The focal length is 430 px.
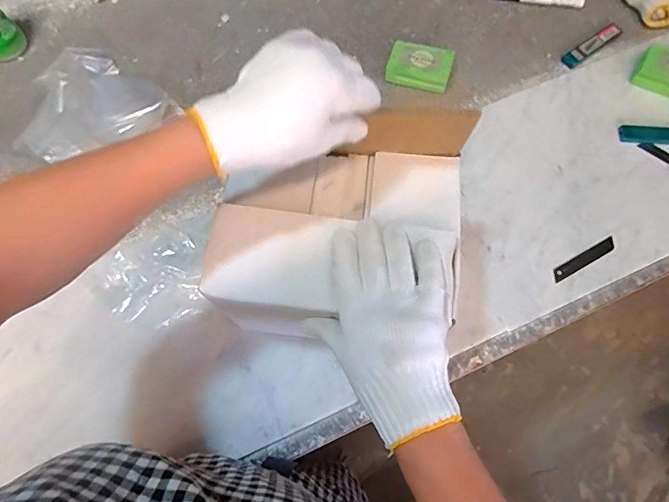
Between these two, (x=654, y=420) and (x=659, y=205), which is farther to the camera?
(x=654, y=420)

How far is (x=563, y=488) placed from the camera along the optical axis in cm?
117.5

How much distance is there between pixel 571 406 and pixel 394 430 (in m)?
1.170

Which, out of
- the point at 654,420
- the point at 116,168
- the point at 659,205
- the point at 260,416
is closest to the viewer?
the point at 116,168

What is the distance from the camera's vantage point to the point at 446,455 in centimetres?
30.6

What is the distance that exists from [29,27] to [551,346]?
144.2 centimetres

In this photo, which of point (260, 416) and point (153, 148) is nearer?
point (153, 148)

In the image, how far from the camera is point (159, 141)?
11.21 inches

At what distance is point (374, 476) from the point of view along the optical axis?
3.886 feet

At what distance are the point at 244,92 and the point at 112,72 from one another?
520 mm

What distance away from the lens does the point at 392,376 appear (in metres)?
0.327

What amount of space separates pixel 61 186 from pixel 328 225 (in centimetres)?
20.1

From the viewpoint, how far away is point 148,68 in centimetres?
71.4

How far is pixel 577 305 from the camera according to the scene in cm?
55.4

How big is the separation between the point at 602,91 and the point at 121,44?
76.6 centimetres

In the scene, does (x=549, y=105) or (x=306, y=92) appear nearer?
(x=306, y=92)

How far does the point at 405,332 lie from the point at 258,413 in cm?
26.0

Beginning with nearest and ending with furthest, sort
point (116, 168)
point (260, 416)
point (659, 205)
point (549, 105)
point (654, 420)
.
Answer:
point (116, 168) < point (260, 416) < point (659, 205) < point (549, 105) < point (654, 420)

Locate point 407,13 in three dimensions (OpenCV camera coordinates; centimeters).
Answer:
(12.5, -40.6, 74.2)

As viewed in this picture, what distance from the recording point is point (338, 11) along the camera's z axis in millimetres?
745

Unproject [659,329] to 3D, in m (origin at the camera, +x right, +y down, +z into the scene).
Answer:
(0.992, 0.241, 1.324)

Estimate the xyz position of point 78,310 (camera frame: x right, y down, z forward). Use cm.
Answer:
(-32.5, 7.6, 55.0)

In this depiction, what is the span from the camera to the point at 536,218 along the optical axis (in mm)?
585
